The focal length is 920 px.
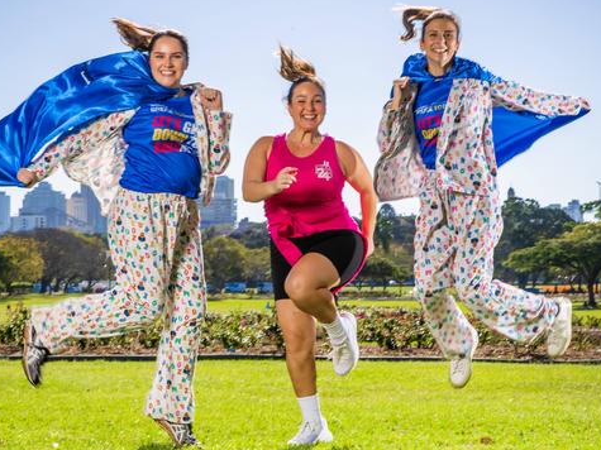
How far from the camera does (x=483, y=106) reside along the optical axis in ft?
21.1

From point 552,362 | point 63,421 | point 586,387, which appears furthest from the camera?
point 552,362

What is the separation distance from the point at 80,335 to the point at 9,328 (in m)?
9.24

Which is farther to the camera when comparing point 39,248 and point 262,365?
point 39,248

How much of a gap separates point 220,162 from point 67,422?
3021 millimetres

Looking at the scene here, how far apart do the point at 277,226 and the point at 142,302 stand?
105cm

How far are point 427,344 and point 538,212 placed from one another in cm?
5213

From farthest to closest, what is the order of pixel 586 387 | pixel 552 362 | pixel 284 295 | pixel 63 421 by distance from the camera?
pixel 552 362
pixel 586 387
pixel 63 421
pixel 284 295

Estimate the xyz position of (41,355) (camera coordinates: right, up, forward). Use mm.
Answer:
(-1821, -919, 6426)

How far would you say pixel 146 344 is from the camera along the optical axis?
14.0 m

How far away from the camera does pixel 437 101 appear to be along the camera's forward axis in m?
6.44

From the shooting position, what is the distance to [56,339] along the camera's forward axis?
20.9 feet

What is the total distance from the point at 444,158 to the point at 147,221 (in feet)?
6.82

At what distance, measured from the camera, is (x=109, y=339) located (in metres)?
14.3

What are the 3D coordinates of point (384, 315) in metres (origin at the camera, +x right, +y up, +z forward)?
(1.59, -1.72, 17.46)

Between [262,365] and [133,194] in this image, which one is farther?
[262,365]

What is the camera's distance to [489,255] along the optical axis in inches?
248

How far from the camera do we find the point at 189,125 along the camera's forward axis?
631cm

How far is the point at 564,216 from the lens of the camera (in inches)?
2542

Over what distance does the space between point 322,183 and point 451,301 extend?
49.1 inches

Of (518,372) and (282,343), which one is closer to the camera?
(518,372)

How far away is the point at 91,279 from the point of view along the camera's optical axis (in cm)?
5954

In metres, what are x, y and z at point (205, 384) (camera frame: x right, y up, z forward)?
(-1.08, -1.83, 10.45)
